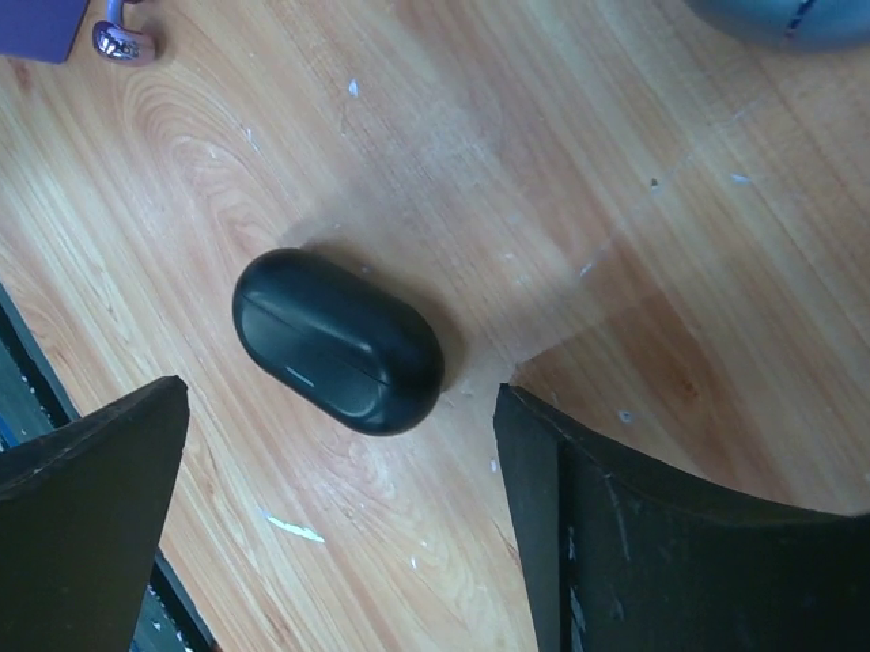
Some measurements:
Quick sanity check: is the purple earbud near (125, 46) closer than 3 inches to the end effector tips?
No.
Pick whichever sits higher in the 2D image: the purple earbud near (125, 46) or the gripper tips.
The purple earbud near (125, 46).
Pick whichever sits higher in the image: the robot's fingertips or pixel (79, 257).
Pixel (79, 257).
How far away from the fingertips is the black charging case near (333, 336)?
0.6 inches.
